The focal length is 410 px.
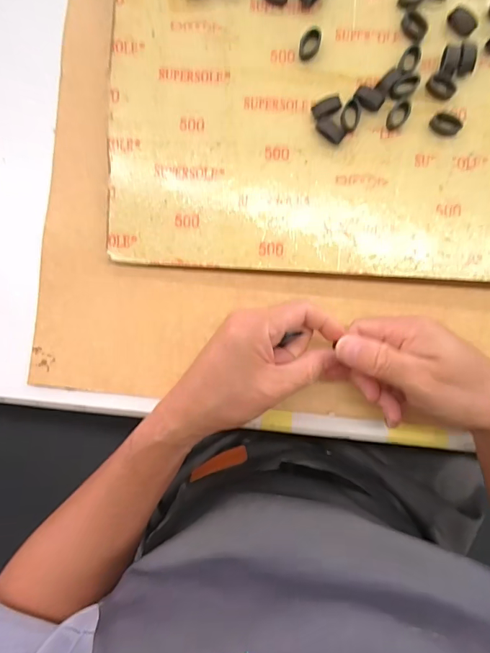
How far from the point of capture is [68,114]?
33.1 centimetres

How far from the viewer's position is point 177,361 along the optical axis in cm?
33.8

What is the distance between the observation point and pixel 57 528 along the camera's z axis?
31.8 centimetres

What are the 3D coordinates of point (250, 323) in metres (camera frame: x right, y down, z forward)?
(0.004, -0.002, 0.266)

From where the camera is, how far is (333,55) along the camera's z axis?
30.9 cm

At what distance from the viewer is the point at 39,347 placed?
33.8 cm

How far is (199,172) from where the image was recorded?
1.038ft

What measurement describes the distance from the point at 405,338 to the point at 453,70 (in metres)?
0.202

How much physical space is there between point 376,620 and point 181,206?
29.3 cm

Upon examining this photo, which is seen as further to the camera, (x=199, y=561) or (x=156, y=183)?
(x=156, y=183)

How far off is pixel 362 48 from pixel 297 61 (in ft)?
0.161

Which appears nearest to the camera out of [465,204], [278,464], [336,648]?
[336,648]

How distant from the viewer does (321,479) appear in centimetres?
39.4

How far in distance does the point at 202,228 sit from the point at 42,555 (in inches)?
10.78

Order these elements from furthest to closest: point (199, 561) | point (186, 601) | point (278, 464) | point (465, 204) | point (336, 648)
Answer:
point (278, 464), point (465, 204), point (199, 561), point (186, 601), point (336, 648)

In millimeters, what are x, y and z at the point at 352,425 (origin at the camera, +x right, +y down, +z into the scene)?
(87, 80, 334)

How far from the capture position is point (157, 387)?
1.111ft

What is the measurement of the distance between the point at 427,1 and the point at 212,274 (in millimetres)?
258

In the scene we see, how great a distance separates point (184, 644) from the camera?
0.206 meters

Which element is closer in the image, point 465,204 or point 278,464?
point 465,204

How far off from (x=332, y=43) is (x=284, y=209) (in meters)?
0.129

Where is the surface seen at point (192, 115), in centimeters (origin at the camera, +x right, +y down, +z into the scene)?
(-4.0, -16.0, 31.4)

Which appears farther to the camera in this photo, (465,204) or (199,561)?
(465,204)
